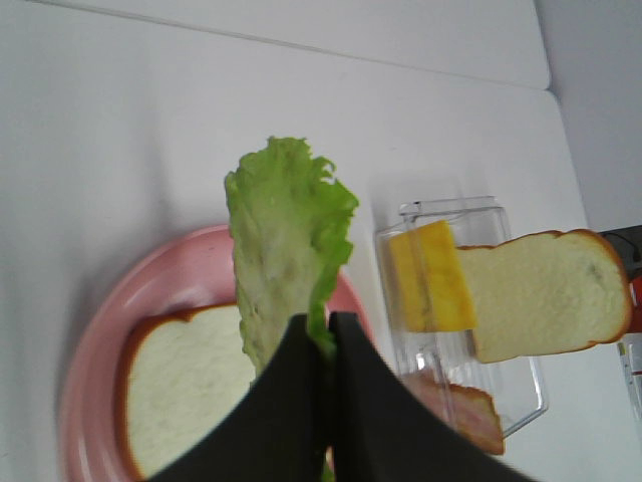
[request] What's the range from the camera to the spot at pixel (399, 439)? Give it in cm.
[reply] 6.9 cm
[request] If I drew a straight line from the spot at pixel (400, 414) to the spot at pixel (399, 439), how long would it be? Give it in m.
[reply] 0.007 m
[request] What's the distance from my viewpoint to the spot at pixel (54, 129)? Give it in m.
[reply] 0.289 m
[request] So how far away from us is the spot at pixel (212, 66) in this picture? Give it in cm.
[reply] 36.2 cm
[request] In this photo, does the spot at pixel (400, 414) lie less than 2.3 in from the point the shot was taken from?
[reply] No
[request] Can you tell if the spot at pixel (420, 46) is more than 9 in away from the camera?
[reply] Yes
